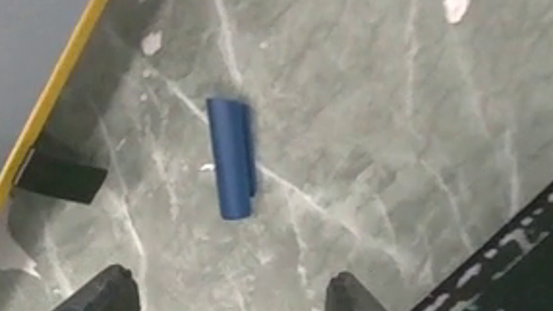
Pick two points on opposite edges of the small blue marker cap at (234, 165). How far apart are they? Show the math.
True size ≈ 4.0 cm
Opposite edges: (227, 99), (240, 216)
Size in pixels = sqrt((240 - 227)^2 + (216 - 99)^2) = 118 px
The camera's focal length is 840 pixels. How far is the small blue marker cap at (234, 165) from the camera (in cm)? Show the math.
Distance from the camera = focal length * true size / size in pixels = 840 * 4.0 / 118 = 28.5 cm
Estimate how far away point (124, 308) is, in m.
0.131
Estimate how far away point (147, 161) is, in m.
0.290
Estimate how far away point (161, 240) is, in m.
0.294
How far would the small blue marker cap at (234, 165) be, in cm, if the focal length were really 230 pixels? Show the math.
Distance from the camera = focal length * true size / size in pixels = 230 * 4.0 / 118 = 7.8 cm
